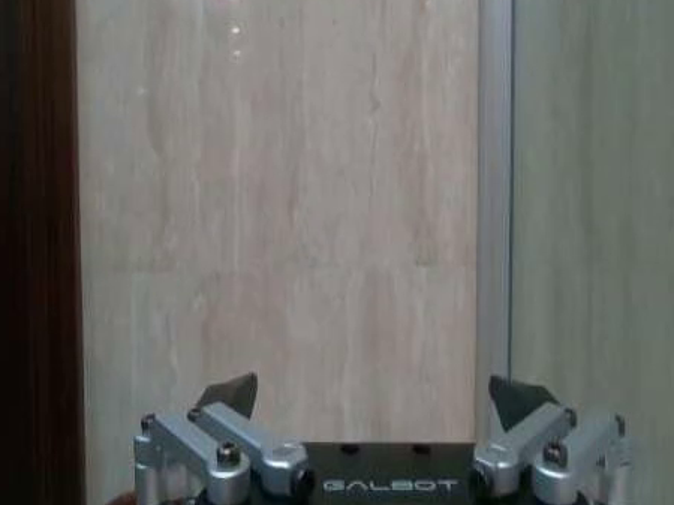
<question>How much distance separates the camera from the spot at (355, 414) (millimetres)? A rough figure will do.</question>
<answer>618</answer>
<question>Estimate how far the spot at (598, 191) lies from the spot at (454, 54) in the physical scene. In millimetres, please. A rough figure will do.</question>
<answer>242</answer>
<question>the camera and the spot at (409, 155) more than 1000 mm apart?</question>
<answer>Nope</answer>
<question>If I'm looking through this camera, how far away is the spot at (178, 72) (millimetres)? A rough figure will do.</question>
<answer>567</answer>
